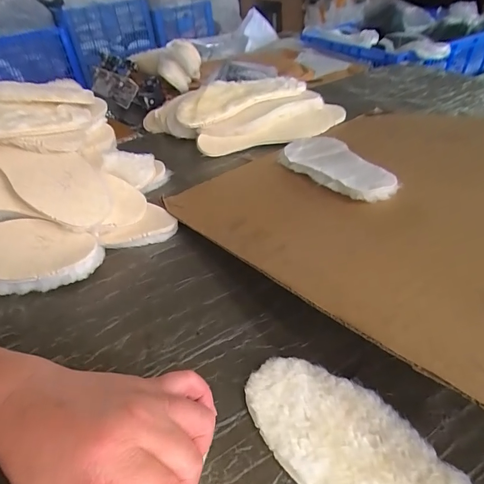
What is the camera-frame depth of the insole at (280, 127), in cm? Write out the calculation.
Edge pixels: (196, 144), (341, 106)
Actual size across the view ~ 30.9 cm
Size in pixels = sqrt((341 - 196)**2 + (144 - 106)**2) = 150 px
Focal length ~ 360 px
Depth = focal length * actual size / size in pixels = 360 * 30.9 / 150 = 74.2 cm
